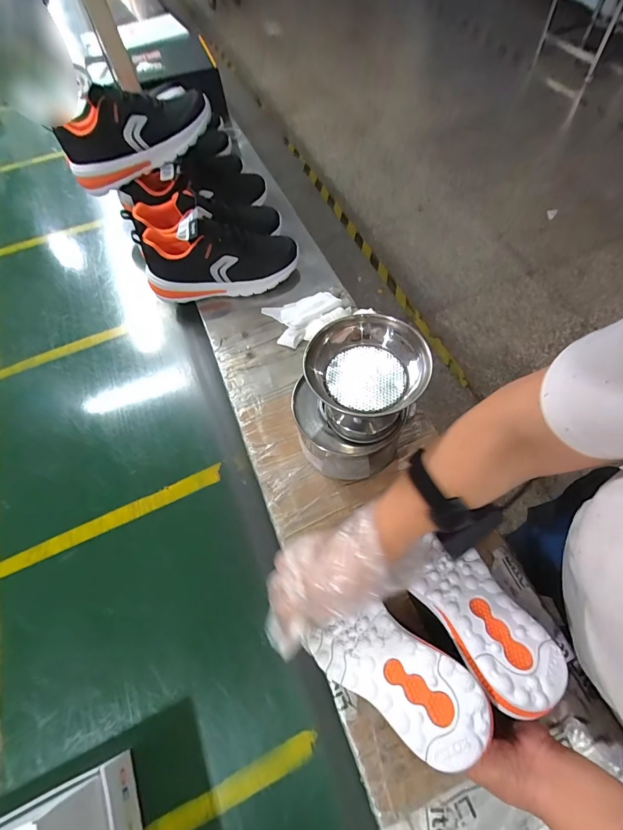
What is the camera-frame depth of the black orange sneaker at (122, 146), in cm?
65.2
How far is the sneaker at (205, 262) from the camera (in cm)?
64.4
